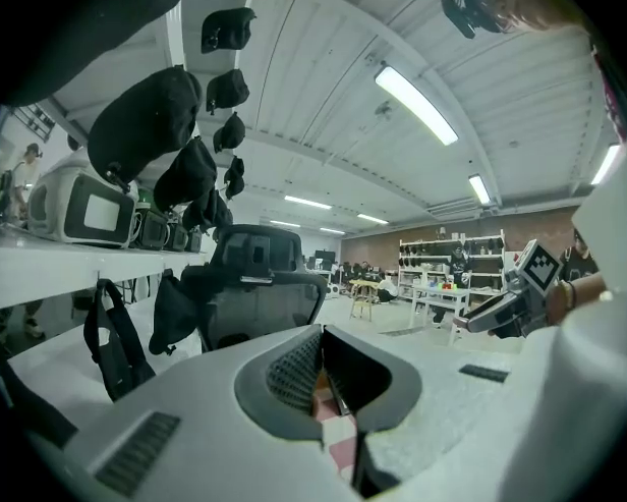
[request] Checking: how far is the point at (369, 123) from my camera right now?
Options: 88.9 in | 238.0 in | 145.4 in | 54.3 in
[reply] 54.3 in
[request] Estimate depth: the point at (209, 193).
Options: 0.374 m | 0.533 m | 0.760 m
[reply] 0.533 m
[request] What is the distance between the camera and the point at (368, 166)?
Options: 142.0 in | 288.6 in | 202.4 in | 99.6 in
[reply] 99.6 in
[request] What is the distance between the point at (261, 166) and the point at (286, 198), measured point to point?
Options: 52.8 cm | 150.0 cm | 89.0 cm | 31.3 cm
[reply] 89.0 cm
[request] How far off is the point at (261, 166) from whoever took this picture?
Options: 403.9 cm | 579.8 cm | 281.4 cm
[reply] 281.4 cm
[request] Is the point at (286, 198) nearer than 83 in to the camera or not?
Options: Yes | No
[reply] No
